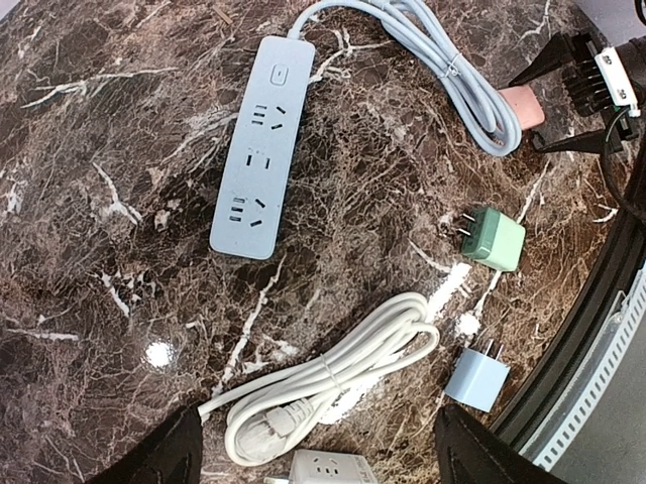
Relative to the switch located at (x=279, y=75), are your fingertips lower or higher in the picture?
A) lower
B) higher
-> A) lower
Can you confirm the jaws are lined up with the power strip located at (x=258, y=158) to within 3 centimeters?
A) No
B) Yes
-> A) No
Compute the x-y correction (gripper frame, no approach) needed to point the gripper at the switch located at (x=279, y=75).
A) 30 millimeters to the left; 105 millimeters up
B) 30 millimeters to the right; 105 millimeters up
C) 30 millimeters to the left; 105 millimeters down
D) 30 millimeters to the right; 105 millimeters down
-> A) 30 millimeters to the left; 105 millimeters up
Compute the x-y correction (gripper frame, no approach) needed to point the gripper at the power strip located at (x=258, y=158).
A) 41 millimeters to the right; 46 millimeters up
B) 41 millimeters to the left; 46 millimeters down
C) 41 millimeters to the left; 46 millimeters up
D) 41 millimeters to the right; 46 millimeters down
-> C) 41 millimeters to the left; 46 millimeters up
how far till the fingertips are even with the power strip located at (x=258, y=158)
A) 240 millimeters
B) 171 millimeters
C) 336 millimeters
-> B) 171 millimeters
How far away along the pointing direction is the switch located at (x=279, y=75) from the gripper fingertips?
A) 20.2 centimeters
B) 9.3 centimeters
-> A) 20.2 centimeters
